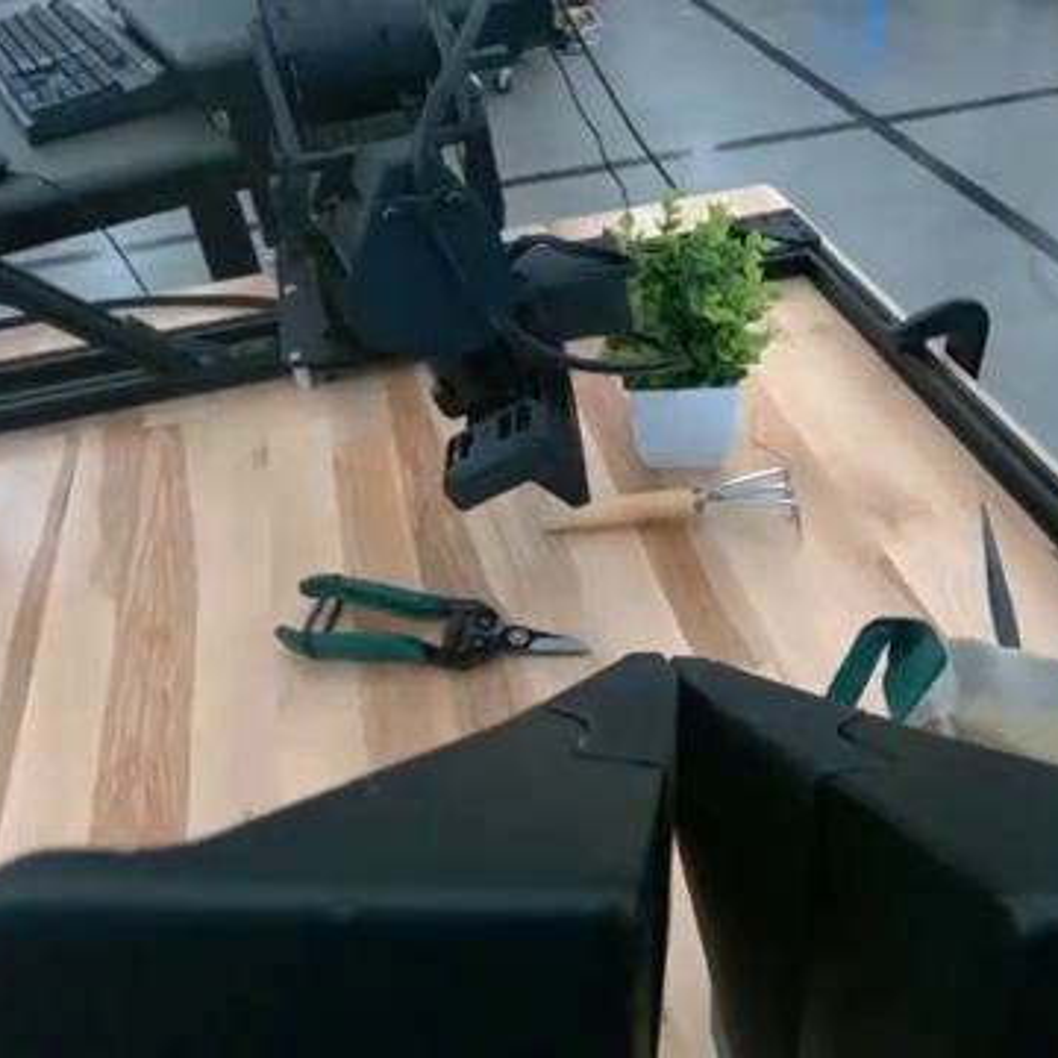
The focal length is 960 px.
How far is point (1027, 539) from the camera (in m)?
0.556
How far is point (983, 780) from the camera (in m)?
0.064
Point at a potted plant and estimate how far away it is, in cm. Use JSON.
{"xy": [700, 289], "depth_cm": 52.5}
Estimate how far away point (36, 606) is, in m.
0.565
